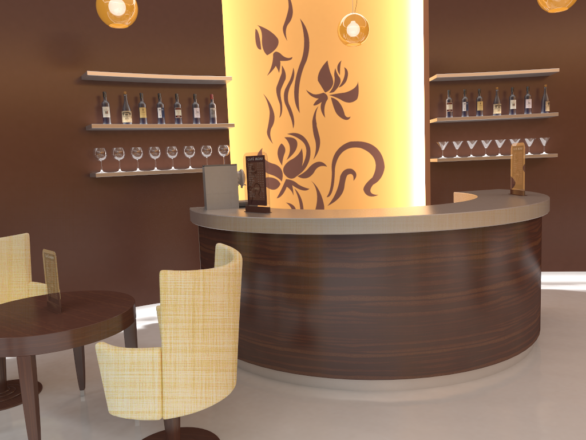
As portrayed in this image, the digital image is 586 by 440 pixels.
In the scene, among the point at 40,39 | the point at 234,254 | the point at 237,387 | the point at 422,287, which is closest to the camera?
the point at 234,254

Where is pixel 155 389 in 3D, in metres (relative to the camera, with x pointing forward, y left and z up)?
(2.17, 0.59, -0.72)

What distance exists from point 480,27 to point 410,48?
3.15ft

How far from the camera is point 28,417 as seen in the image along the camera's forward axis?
242 centimetres

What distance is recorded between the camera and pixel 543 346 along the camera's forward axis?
12.4ft

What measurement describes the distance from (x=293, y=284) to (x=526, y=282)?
62.7 inches

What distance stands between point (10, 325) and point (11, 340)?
0.22m

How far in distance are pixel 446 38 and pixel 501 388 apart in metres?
3.81

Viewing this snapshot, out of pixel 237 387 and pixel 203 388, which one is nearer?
pixel 203 388

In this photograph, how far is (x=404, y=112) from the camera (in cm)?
628

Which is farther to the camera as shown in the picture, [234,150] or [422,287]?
[234,150]

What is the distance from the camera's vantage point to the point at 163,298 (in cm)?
209

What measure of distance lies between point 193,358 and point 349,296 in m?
1.18

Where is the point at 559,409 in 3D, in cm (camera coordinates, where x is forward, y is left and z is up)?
(284, -149, -106)

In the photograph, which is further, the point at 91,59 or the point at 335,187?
the point at 335,187

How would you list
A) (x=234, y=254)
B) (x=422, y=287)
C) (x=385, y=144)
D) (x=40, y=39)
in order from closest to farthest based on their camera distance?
(x=234, y=254) < (x=422, y=287) < (x=40, y=39) < (x=385, y=144)

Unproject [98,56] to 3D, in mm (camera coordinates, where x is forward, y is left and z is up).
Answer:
(4586, 1761, 1476)

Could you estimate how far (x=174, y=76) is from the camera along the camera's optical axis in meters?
4.68

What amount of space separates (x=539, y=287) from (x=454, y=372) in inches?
42.9

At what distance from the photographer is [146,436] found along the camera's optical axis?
2742 millimetres

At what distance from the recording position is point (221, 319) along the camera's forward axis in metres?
2.28

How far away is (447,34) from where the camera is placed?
5459mm

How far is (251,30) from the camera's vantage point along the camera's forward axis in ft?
19.3
